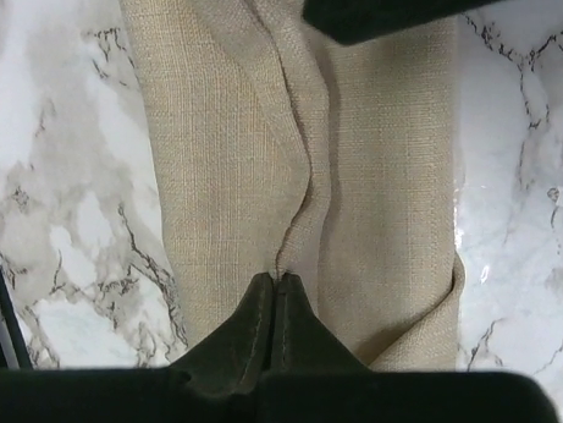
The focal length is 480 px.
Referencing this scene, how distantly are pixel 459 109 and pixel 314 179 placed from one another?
52 mm

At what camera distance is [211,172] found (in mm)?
149

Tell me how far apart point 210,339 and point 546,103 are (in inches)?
4.89

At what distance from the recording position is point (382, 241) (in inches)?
6.13

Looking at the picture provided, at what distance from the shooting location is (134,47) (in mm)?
144

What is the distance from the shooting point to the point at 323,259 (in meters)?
0.164

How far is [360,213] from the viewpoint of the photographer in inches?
6.12

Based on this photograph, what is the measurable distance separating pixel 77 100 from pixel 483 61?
0.138 m

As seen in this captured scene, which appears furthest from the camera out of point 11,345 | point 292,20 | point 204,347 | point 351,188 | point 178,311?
point 11,345

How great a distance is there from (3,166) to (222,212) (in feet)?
0.320

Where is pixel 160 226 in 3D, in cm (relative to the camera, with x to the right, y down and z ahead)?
(-4.6, 0.6, 18.4)

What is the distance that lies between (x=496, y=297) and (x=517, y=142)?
5.6 cm

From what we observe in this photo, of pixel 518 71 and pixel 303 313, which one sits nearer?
pixel 303 313

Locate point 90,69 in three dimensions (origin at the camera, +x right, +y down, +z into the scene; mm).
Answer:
(-66, -49, 169)

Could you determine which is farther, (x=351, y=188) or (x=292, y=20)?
(x=351, y=188)

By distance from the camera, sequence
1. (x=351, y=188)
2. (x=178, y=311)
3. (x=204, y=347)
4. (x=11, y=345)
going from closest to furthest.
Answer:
(x=204, y=347) → (x=351, y=188) → (x=178, y=311) → (x=11, y=345)

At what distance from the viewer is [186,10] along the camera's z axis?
0.454 feet

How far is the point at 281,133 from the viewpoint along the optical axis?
143mm

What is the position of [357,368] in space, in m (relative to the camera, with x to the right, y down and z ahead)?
(0.013, 0.026, 0.079)

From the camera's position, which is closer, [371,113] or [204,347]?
[204,347]

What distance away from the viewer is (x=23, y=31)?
0.170 meters

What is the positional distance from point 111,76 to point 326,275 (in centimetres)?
10.1

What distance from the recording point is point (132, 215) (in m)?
0.185
